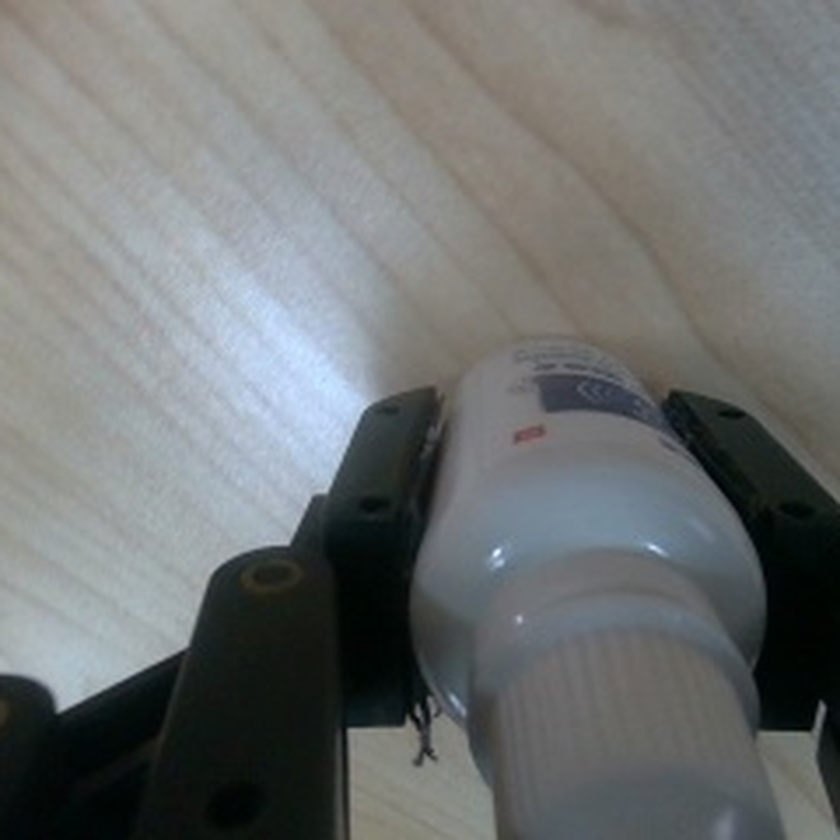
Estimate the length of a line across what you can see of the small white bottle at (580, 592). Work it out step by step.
Actual size ≈ 3.3 cm
Opposite edges: (410, 605), (762, 580)
Apparent size = sqrt((762 - 410)^2 + (605 - 580)^2) = 353 px
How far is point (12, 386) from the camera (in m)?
0.11
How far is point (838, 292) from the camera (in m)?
0.10
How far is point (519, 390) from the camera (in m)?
0.08
